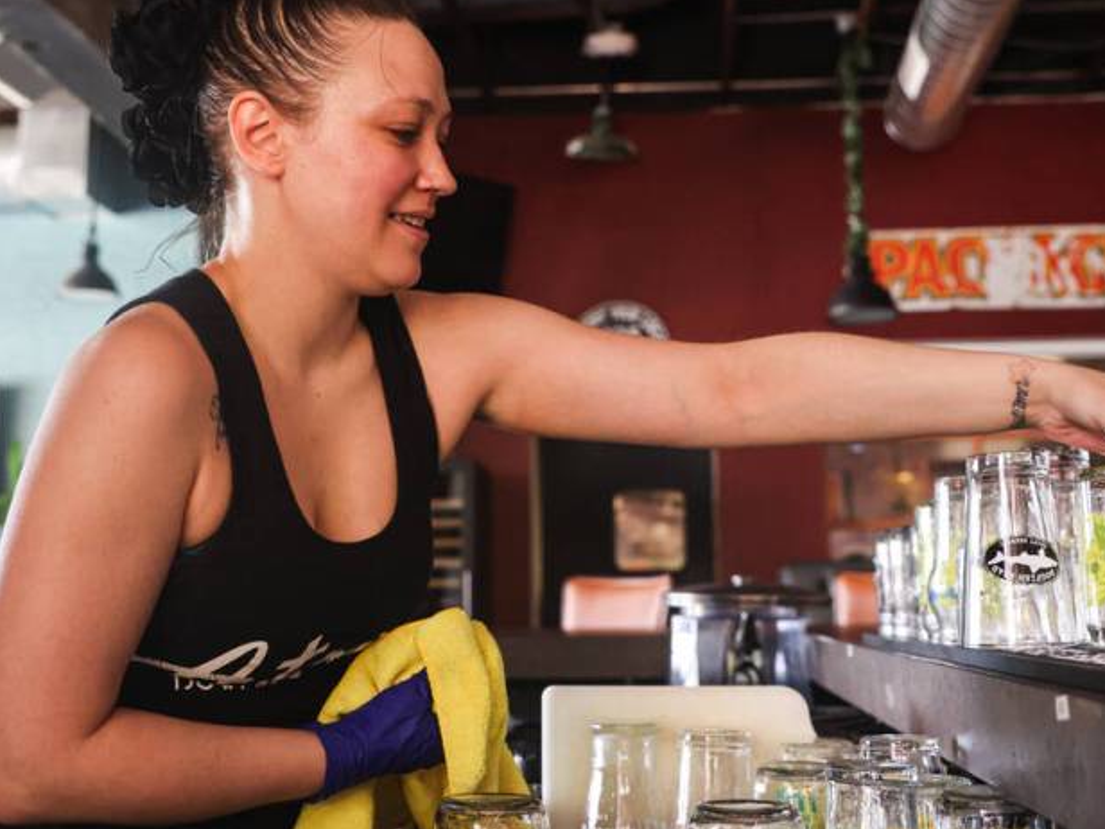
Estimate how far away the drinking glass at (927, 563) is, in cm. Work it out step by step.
Endpoints: (923, 504), (927, 641)
True size: about 14.9 cm
Apparent size = sqrt((927 - 923)^2 + (641 - 504)^2) = 137 px
Focal length: about 1330 px
Distance from the camera = focal length * true size / apparent size = 1330 * 14.9 / 137 = 144.6 cm
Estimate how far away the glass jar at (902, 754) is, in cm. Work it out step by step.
Endpoints: (858, 741), (943, 759)
True size: about 6.7 cm
Apparent size = sqrt((943 - 858)^2 + (759 - 741)^2) = 87 px
Distance from the camera = focal length * true size / apparent size = 1330 * 6.7 / 87 = 102.4 cm
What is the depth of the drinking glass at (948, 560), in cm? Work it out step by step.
Endpoints: (950, 474), (945, 645)
True size: about 17.1 cm
Apparent size = sqrt((950 - 945)^2 + (645 - 474)^2) = 171 px
Distance from the camera = focal length * true size / apparent size = 1330 * 17.1 / 171 = 133.0 cm
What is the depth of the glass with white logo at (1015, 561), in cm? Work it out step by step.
Endpoints: (1026, 449), (1024, 649)
True size: about 17.2 cm
Apparent size = sqrt((1026 - 1024)^2 + (649 - 449)^2) = 200 px
Distance from the camera = focal length * true size / apparent size = 1330 * 17.2 / 200 = 114.4 cm
